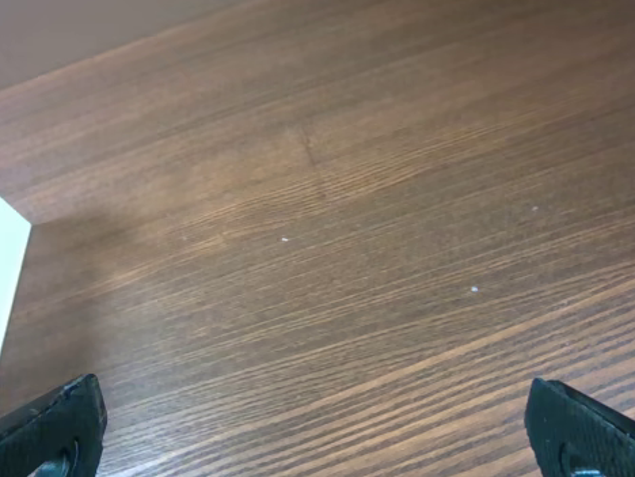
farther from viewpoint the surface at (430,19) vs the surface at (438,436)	The surface at (430,19)
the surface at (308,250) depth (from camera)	278mm
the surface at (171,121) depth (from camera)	408mm
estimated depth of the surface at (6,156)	438mm
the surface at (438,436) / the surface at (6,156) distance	468mm
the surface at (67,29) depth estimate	520mm
